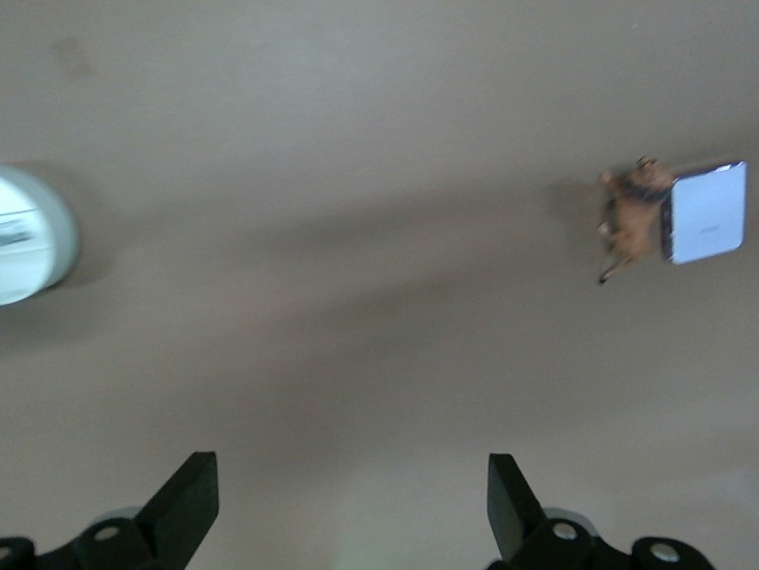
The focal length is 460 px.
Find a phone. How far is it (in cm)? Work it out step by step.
Pixel: (705, 207)
Endpoints: (703, 170), (703, 258)
Span in pixels = 258 - 170 = 88 px
Physical span ≈ 8.6 cm
Depth = focal length × physical span / span in pixels = 460 × 8.6 / 88 = 45.0 cm
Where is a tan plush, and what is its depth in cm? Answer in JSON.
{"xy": [638, 192], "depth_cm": 44.1}
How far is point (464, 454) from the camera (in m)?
0.532
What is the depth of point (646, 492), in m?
0.575
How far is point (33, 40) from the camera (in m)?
0.364
